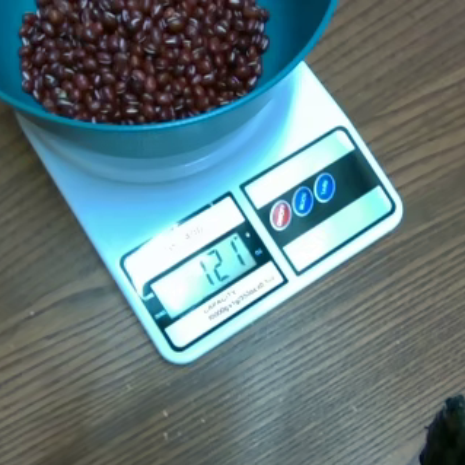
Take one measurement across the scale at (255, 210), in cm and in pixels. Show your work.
True span ≈ 14.9 cm
Opposite edges: (95, 246), (331, 99)
Span in the image = √((331 − 95)² + (246 − 99)²) = 278 px
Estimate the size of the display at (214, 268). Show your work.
True span ≈ 5.1 cm
Opposite edges: (160, 303), (246, 248)
Span in the image = √((246 − 160)² + (303 − 248)²) = 102 px
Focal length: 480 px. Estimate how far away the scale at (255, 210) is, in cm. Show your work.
Distance = focal length × true span / span in the image = 480 × 14.9 / 278 = 25.7 cm
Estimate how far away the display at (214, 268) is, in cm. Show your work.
Distance = focal length × true span / span in the image = 480 × 5.1 / 102 = 24.0 cm
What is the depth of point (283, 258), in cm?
24.3
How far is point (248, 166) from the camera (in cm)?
24.7
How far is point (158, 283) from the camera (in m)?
0.24
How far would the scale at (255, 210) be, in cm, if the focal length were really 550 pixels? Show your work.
Distance = focal length × true span / span in the image = 550 × 14.9 / 278 = 29.5 cm
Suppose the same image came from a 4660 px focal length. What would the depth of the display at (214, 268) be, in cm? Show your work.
Distance = focal length × true span / span in the image = 4660 × 5.1 / 102 = 233.0 cm
